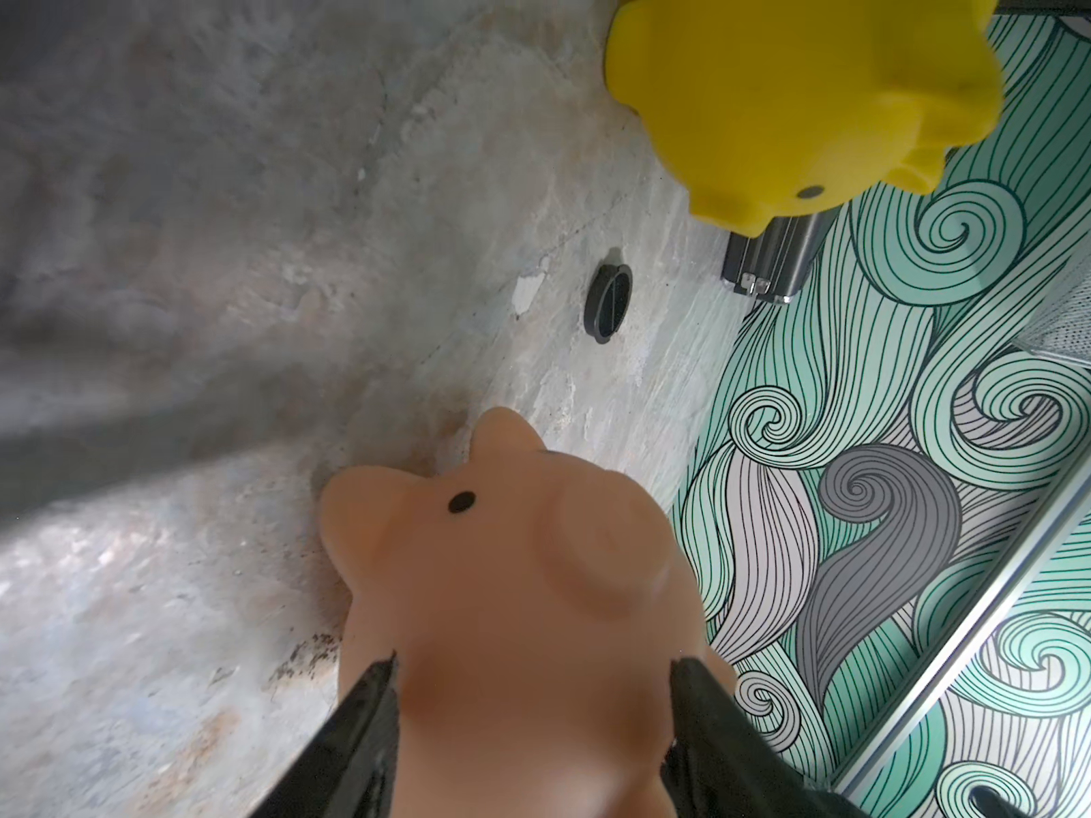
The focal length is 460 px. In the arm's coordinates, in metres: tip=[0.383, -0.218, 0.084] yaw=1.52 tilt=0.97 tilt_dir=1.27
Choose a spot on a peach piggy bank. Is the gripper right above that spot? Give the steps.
Peach piggy bank: pixel (518, 574)
Where the gripper would land: (470, 626)
Gap right in the image ≈ 0.012 m
Gap up in the image ≈ 0.008 m
Image right, in the arm's axes = (cos(yaw), sin(yaw)) = (cos(1.52), sin(1.52)) = (0.051, 0.999)
Image up, in the arm's axes = (-sin(yaw), cos(yaw)) = (-0.999, 0.051)
Move = gap right · image right + gap up · image up = 0.012 · (0.051, 0.999) + 0.008 · (-0.999, 0.051) = (-0.007, 0.012) m
New position = tip + move = (0.383, -0.218) + (-0.007, 0.012) = (0.376, -0.206) m
Distance to move = √((-0.007)² + 0.012²) = 0.014 m
Lined up (within 0.02 m)? 0.014 < 0.02, so yes
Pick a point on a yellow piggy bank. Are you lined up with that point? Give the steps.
Yellow piggy bank: pixel (796, 103)
Where the gripper would land: (470, 626)
Gap right in the image ≈ 0.130 m
Gap up in the image ≈ 0.083 m
Image right, in the arm's axes = (cos(yaw), sin(yaw)) = (cos(1.52), sin(1.52)) = (0.051, 0.999)
Image up, in the arm's axes = (-sin(yaw), cos(yaw)) = (-0.999, 0.051)
Move = gap right · image right + gap up · image up = 0.130 · (0.051, 0.999) + 0.083 · (-0.999, 0.051) = (-0.076, 0.134) m
New position = tip + move = (0.383, -0.218) + (-0.076, 0.134) = (0.307, -0.084) m
Distance to move = √((-0.076)² + 0.134²) = 0.154 m
Lined up (within 0.02 m)? 0.154 ≥ 0.02, so no
